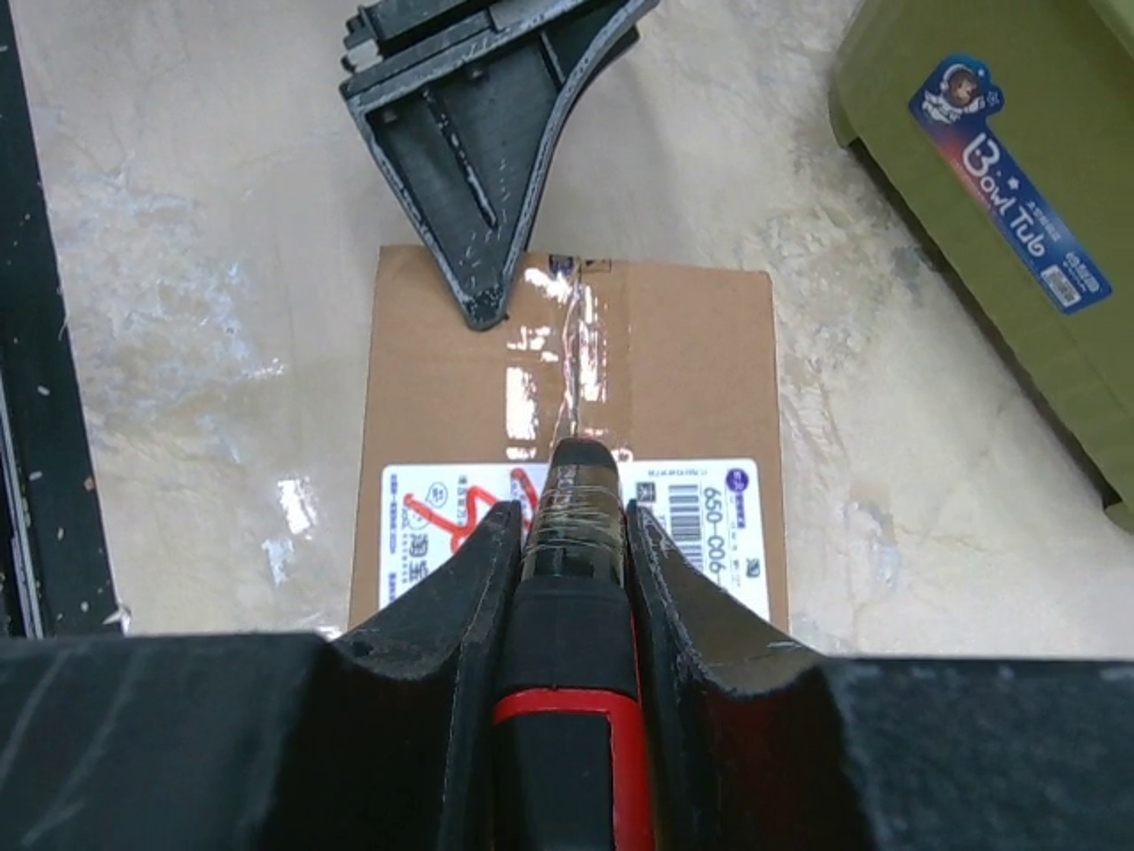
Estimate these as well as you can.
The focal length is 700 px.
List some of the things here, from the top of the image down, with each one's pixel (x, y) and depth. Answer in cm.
1. black plastic bracket: [463, 107]; 21.4 cm
2. green plastic tub: [1005, 128]; 28.1 cm
3. brown cardboard box: [644, 360]; 24.6 cm

